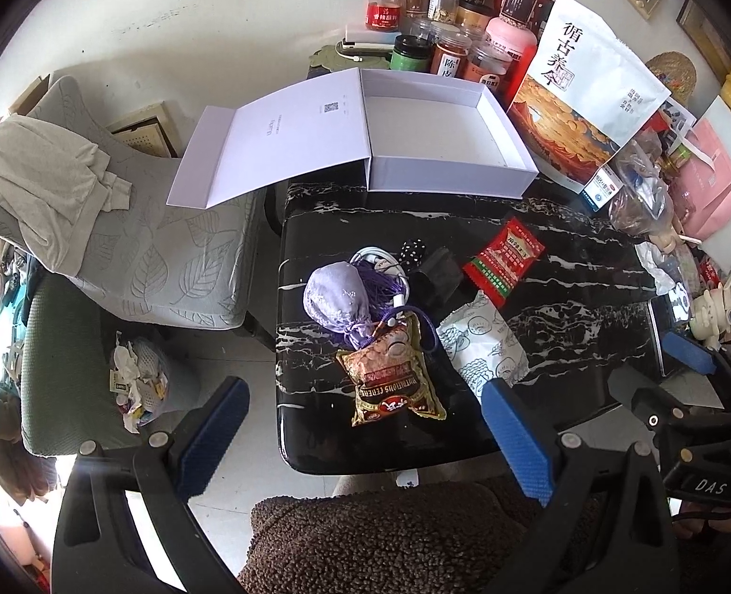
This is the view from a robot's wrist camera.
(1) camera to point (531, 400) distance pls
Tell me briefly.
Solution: From the lens, point (531, 400) is about 30.7 cm away.
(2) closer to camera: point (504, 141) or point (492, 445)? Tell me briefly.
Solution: Weighing point (504, 141) against point (492, 445) for camera distance, the nearer is point (492, 445).
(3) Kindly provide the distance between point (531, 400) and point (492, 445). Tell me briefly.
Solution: Between point (531, 400) and point (492, 445), the distance is 7.7 cm.
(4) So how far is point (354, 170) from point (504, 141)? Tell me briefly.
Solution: The direct distance between point (354, 170) and point (504, 141) works out to 26.8 cm.
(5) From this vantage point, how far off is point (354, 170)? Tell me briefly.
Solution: From where the picture was taken, point (354, 170) is about 41.8 cm away.
